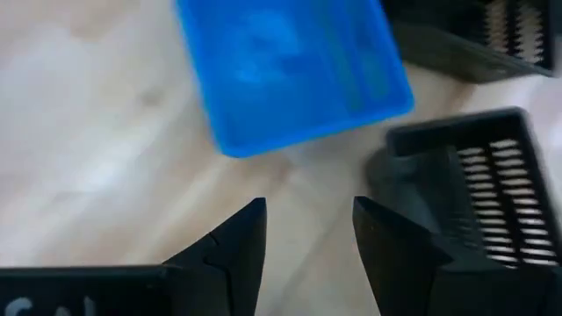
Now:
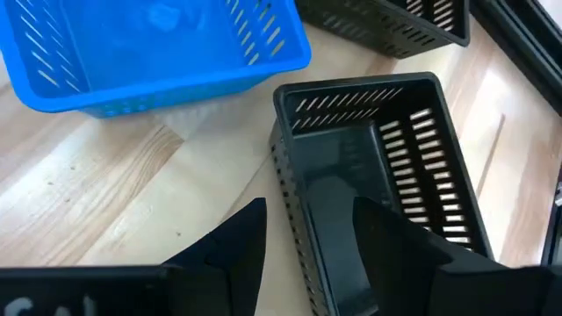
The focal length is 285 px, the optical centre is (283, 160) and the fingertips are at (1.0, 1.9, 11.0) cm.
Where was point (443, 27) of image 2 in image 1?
[529, 60]
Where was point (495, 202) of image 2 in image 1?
out of view
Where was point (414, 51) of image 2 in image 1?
[495, 78]
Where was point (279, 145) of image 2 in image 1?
[379, 171]
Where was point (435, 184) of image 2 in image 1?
[519, 209]
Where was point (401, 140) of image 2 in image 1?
[482, 165]
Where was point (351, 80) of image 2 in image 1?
[448, 119]
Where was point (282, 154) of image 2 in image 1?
[380, 180]
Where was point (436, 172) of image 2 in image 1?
[520, 198]
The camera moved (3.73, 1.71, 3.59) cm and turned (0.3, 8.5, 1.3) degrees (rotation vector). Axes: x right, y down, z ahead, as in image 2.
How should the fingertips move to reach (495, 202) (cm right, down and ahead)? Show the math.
Match in image 1: out of view, so can't triangulate
Depth ≈ 27.3 cm
Right of the camera ≈ 20.6 cm
Down from the camera ≈ 4.0 cm
From the fingertips = (right, down, depth) - fingertips = (20.6, 4.0, 27.3) - (1.0, 1.9, 11.0) = (19.6, 2.1, 16.3) cm
Would the fingertips close on that exact spot? no
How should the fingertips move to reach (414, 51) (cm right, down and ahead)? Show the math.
Match in image 1: (495, 78)
Lens distortion: small
With the camera's turn undone = (495, 78) rotated by (-0.3, -8.5, -1.3) degrees = (434, 83)
Shift in y = 83 - 51 = 32 px
Pixels from centre = 83 - 160 = -77 px
Depth = (focal length × move down - pixels from centre × move ahead) / shift = (285 × 1.71 - (-77) × 3.59) / 32 = (487.35 - (-276.43)) / 32 = 763.78 / 32 = 23.9 cm
Right of the camera = (x - centre x) × depth / focal length = (414 - 283) × 23.9 / 285 = 11.0 cm
Down from the camera = (y - centre y) × depth / focal length = (51 - 160) × 23.9 / 285 = -9.1 cm
From the fingertips = (right, down, depth) - fingertips = (11.0, -9.1, 23.9) - (1.0, 1.9, 11.0) = (10.0, -11.0, 12.9) cm
Would the fingertips close on that exact spot? no
